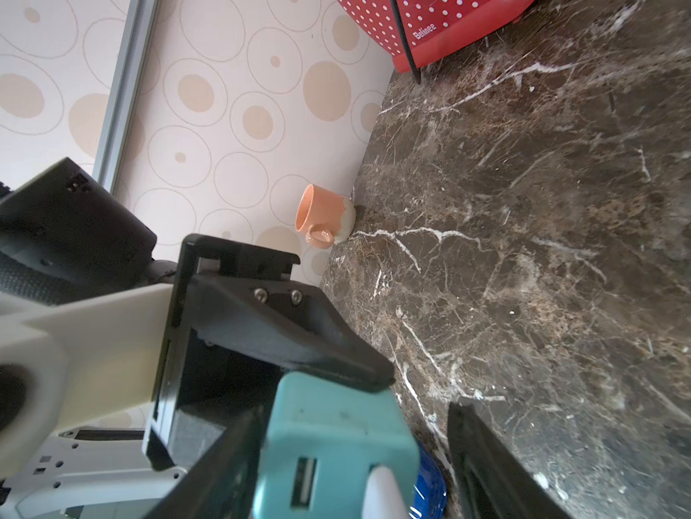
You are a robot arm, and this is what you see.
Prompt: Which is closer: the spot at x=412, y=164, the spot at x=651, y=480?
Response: the spot at x=651, y=480

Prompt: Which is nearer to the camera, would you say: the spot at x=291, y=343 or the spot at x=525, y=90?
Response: the spot at x=291, y=343

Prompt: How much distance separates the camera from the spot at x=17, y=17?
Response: about 18.0 in

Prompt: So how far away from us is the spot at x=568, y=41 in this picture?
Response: about 9.6 in

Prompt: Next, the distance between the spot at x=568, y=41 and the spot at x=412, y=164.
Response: about 8.1 in

